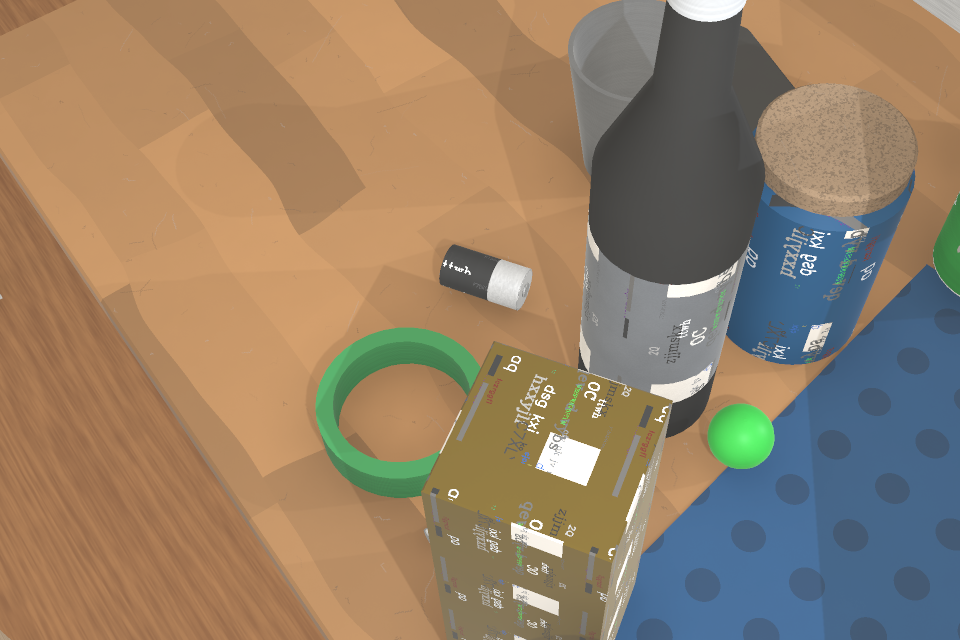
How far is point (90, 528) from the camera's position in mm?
1547

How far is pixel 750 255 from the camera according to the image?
2.017 feet

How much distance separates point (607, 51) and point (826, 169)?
21.2 centimetres

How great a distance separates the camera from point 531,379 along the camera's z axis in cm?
45.3

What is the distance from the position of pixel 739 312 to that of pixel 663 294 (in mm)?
135

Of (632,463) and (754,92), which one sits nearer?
(632,463)

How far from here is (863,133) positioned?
0.575m

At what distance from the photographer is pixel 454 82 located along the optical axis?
2.659ft

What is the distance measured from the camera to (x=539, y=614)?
48.5cm

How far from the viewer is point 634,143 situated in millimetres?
489

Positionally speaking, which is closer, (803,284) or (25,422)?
(803,284)

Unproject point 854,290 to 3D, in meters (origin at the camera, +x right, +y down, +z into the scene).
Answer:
(0.196, -0.015, 0.617)

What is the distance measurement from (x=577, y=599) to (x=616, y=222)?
162 millimetres

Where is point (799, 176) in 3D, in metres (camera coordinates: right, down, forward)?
(0.152, -0.068, 0.561)

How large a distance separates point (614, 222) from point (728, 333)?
0.194 metres

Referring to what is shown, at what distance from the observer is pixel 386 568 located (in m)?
0.617

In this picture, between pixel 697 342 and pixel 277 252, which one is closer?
pixel 697 342
